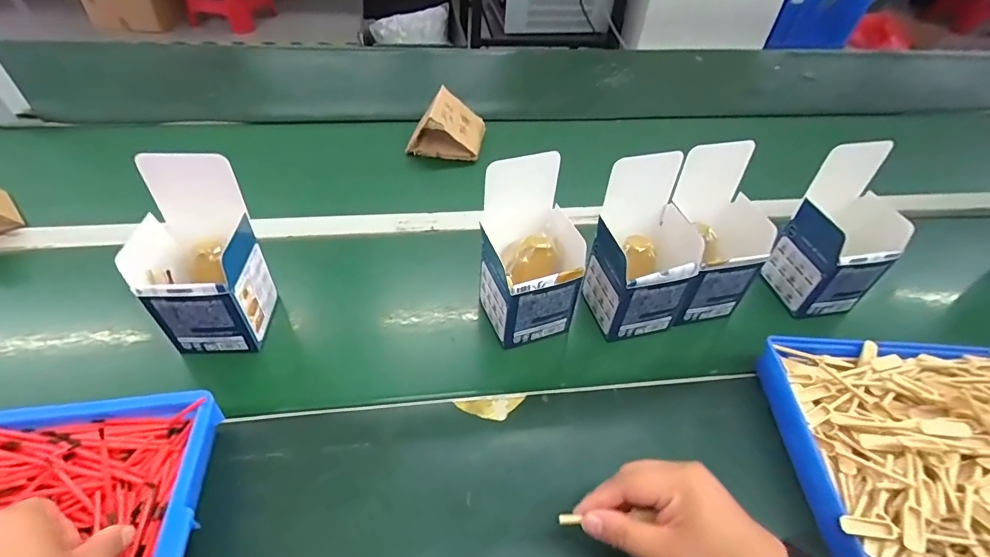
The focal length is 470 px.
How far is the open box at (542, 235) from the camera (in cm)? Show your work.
Opposite edges: (535, 154), (531, 342)
Actual size ≈ 19.2 cm
Apparent size = √((535 - 531)² + (342 - 154)²) = 188 px
Depth = focal length × actual size / apparent size = 470 × 19.2 / 188 = 48.0 cm
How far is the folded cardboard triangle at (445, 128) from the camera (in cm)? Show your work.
Opposite edges: (445, 86), (410, 155)
Actual size ≈ 12.3 cm
Apparent size = √((445 - 410)² + (155 - 86)²) = 77 px
Depth = focal length × actual size / apparent size = 470 × 12.3 / 77 = 75.1 cm
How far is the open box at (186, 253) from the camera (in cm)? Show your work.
Opposite edges: (149, 153), (222, 352)
Actual size ≈ 20.7 cm
Apparent size = √((222 - 149)² + (352 - 153)²) = 212 px
Depth = focal length × actual size / apparent size = 470 × 20.7 / 212 = 45.9 cm
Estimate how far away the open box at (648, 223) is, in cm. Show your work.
Opposite edges: (669, 151), (627, 338)
Actual size ≈ 19.8 cm
Apparent size = √((669 - 627)² + (338 - 151)²) = 192 px
Depth = focal length × actual size / apparent size = 470 × 19.8 / 192 = 48.5 cm
